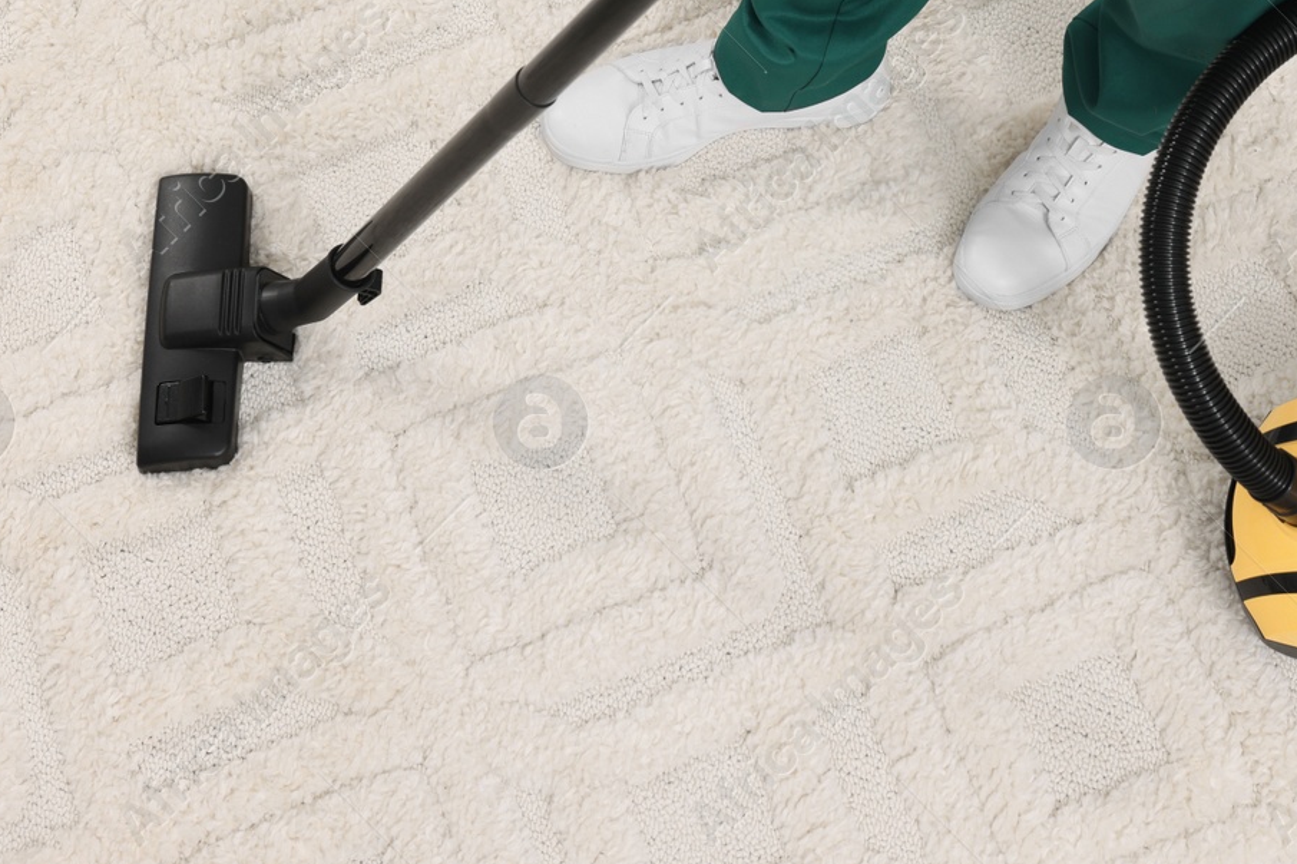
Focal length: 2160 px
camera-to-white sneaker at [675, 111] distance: 193 centimeters
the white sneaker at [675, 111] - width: 10 centimeters
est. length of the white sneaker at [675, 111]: 31 centimeters
